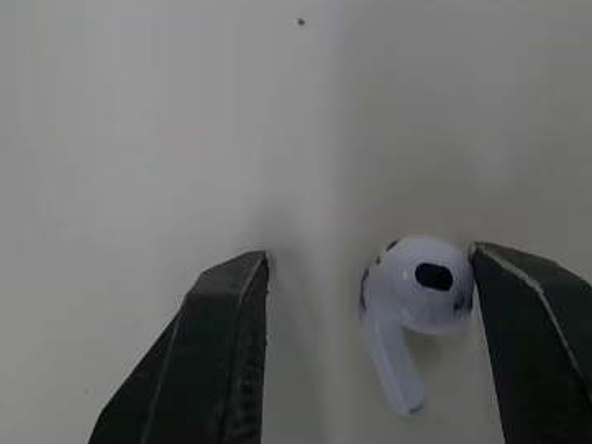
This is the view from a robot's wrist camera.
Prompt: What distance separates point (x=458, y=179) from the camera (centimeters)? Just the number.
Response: 9.9

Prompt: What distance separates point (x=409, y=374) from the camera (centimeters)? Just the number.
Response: 10.2

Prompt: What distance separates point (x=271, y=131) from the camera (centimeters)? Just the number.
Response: 9.9

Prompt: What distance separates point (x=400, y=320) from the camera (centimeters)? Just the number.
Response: 9.9

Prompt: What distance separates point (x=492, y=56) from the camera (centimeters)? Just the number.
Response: 9.5

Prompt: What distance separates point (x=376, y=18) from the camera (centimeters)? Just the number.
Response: 9.4

